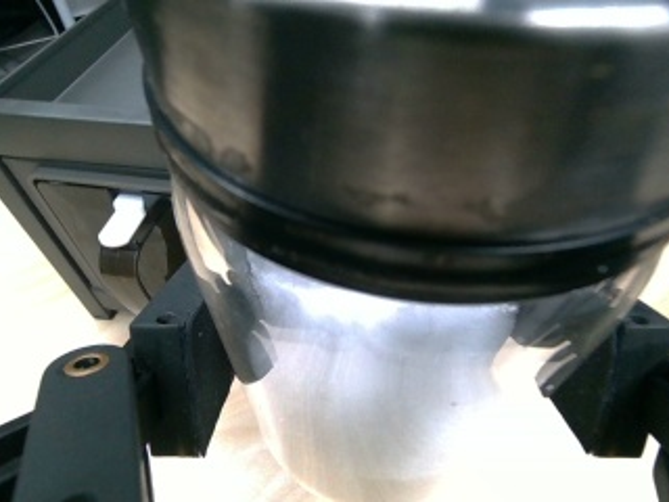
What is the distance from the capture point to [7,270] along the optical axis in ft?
1.002

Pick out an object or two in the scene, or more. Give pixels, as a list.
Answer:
- jar [400,346]

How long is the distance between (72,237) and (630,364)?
0.218 m

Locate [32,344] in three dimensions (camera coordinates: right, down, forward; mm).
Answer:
(-177, 54, 266)

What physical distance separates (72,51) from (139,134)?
3.83 inches

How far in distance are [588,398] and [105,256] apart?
0.159 m

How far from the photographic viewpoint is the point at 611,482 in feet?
0.675

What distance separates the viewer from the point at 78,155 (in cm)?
17.3

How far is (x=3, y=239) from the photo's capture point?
0.327m

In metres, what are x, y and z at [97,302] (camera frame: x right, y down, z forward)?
(-0.132, 0.029, 0.254)

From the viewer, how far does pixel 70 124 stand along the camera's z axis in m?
0.163

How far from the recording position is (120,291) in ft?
0.600

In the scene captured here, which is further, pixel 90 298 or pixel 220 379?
pixel 90 298

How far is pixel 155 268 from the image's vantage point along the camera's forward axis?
7.24 inches

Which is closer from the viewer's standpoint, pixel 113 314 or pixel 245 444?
pixel 245 444

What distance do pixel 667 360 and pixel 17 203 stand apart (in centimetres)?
23.7

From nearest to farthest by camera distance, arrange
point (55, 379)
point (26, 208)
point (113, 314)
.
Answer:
point (55, 379)
point (26, 208)
point (113, 314)

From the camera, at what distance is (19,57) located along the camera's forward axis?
1.966m
